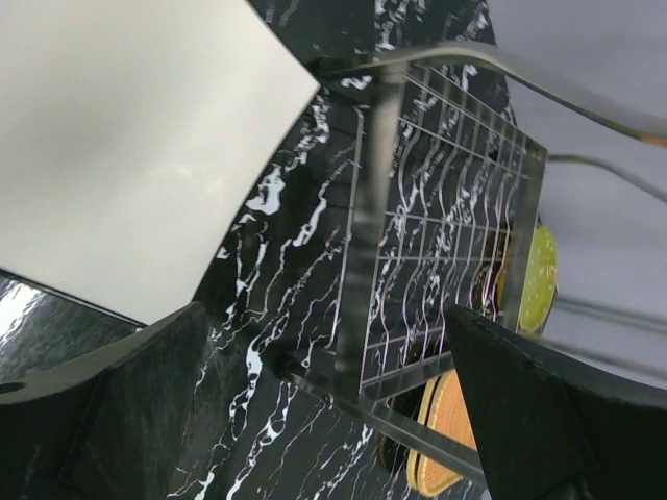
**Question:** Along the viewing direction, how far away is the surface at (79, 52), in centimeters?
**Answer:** 21.0 centimeters

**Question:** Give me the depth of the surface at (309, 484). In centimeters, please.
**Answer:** 42.5 centimeters

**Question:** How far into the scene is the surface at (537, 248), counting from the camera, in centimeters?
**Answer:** 76.1 centimeters

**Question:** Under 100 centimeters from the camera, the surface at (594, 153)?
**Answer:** yes

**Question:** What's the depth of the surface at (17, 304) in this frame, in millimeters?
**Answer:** 215 millimeters

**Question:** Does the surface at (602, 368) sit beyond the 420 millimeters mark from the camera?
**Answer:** yes

